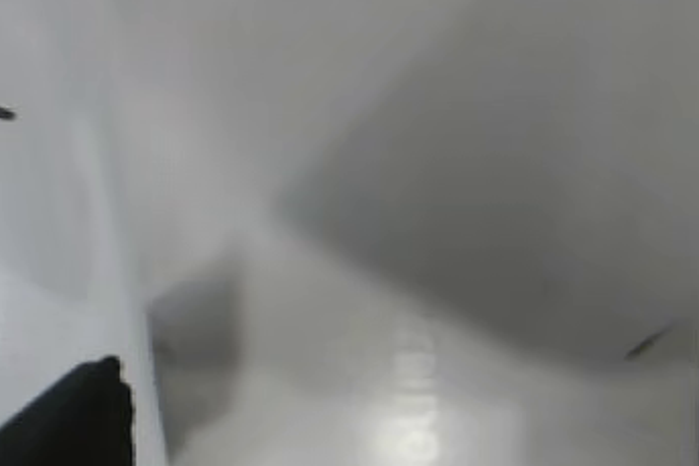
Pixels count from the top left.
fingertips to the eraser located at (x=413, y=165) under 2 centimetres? nope
